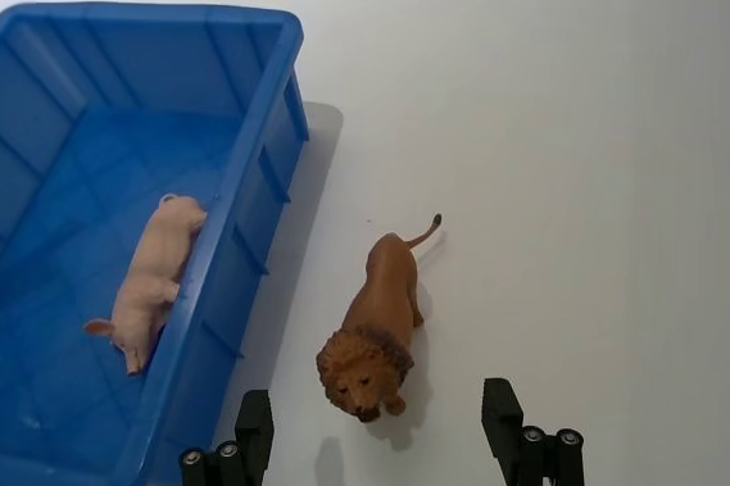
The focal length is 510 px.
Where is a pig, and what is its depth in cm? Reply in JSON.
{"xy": [149, 290], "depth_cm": 23.3}
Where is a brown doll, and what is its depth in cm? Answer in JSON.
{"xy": [366, 360], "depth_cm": 17.5}
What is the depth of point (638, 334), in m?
0.239
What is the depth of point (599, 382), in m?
0.231
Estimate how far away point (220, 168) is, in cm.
30.6
